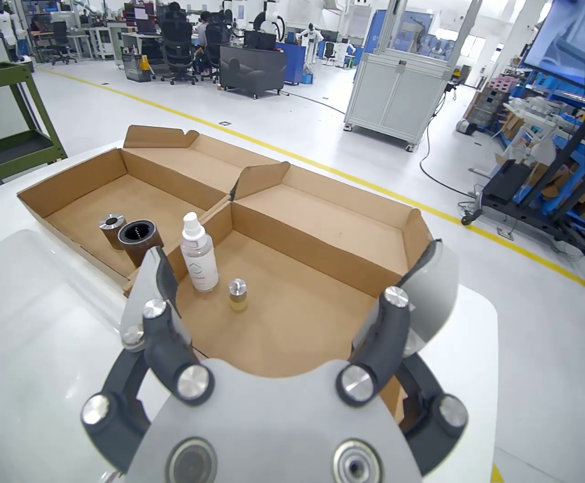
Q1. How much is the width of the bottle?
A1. Roughly 3.7 cm

